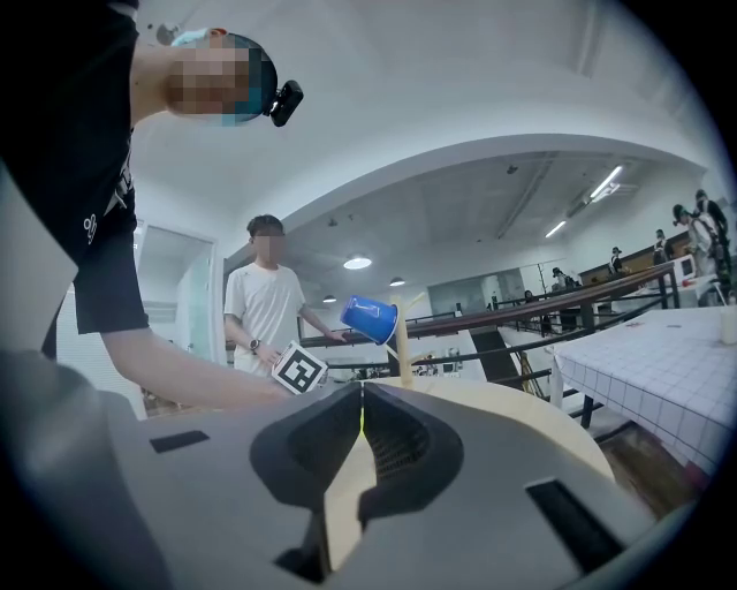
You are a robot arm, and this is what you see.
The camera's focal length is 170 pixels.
Looking at the spot at [270, 150] and the tree at [403, 345], the camera sits closer to the tree at [403, 345].
The spot at [404, 158] appears at a camera distance of 1061 millimetres.
Measured from the camera, the farther of the spot at [207, 250] and the spot at [329, 342] is the spot at [207, 250].
The camera's distance to the spot at [313, 190] is greater than its distance to the spot at [501, 312] by 588 millimetres.
The z-distance from the camera to the spot at [447, 144] is 937 millimetres.
Between the tree at [403, 345] and the spot at [404, 158], the distance is 1357 millimetres.
